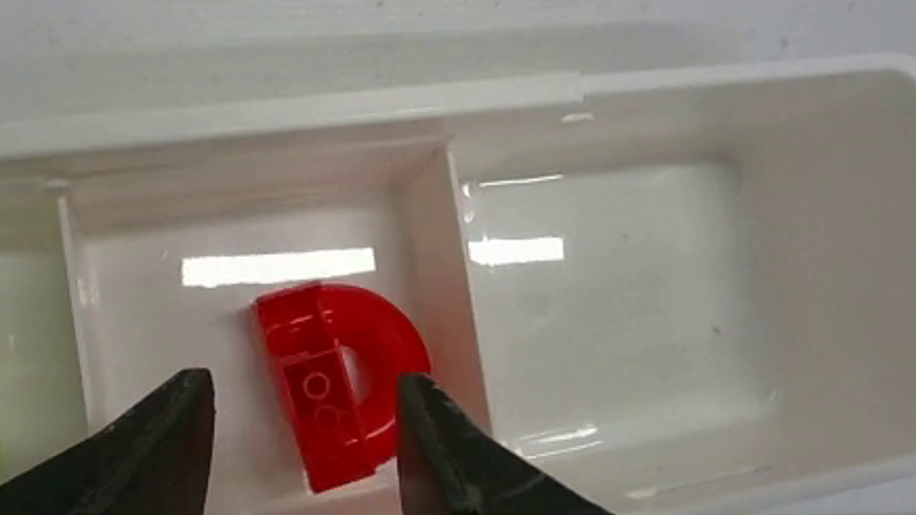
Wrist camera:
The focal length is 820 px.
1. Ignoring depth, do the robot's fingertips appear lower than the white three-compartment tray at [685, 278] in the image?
Yes.
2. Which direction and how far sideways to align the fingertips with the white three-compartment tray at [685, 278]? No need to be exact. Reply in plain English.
Looks like 0.11 meters right.
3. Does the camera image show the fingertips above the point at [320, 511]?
Yes.
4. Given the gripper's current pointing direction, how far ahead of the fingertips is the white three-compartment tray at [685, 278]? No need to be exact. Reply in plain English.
Roughly 0.08 meters.
